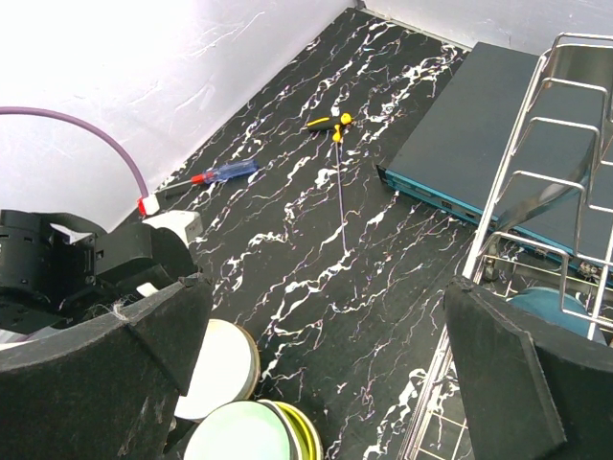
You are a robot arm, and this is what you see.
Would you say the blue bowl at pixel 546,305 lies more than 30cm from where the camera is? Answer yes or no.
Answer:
yes
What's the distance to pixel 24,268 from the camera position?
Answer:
roughly 30.6cm
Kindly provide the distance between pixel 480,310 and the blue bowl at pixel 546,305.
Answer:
roughly 31.2cm
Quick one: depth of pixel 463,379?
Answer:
roughly 12.2cm
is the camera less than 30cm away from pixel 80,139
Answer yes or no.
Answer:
no
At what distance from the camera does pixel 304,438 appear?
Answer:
roughly 43.1cm
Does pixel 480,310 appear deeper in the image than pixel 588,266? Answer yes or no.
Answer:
no
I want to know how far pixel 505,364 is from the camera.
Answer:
roughly 9.0cm
